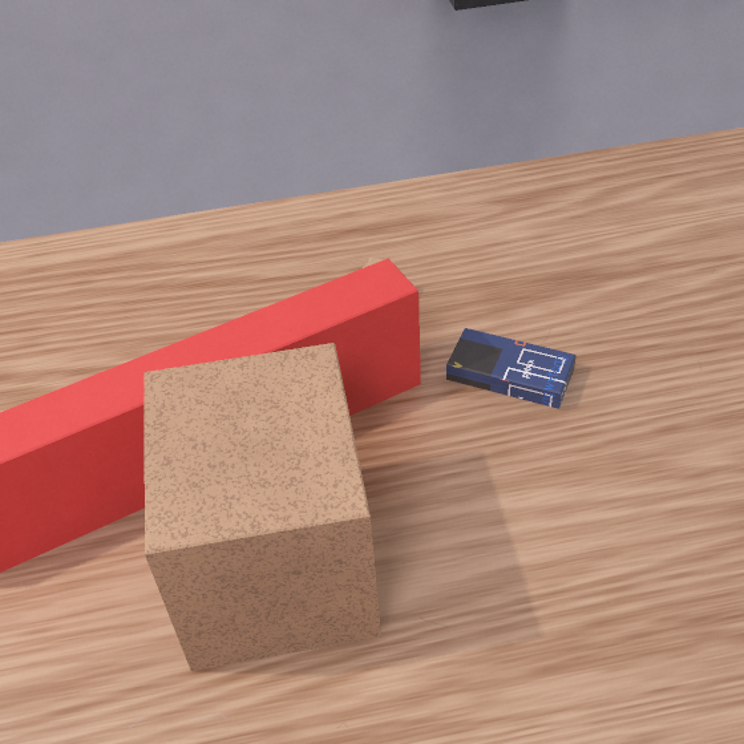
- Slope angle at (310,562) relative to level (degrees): 90
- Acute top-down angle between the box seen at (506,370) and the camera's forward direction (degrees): 64
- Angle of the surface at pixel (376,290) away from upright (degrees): 90
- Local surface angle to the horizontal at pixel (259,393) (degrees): 0
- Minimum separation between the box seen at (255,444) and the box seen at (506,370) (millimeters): 78
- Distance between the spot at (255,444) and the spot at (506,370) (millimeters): 174
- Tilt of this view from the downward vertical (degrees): 44
